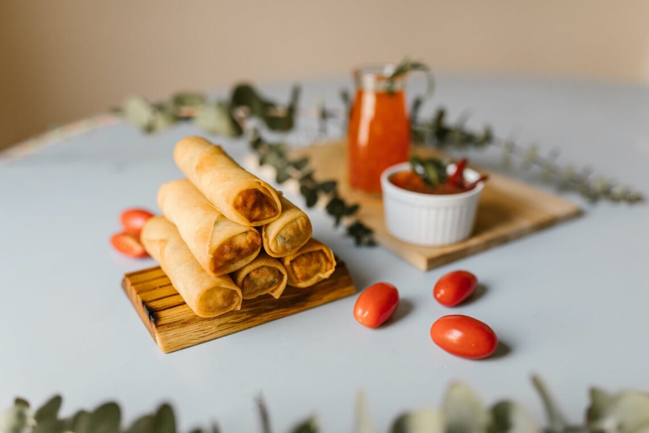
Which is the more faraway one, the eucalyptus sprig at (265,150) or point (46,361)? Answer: The eucalyptus sprig at (265,150) is farther.
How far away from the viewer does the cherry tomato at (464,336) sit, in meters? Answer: I'd estimate 0.514 m.
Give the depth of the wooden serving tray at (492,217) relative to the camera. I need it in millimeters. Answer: Somewhere near 671 mm.
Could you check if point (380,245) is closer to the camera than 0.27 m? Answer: no
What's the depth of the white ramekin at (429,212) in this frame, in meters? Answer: I'd say 0.619 m.
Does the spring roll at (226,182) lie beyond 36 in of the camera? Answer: no
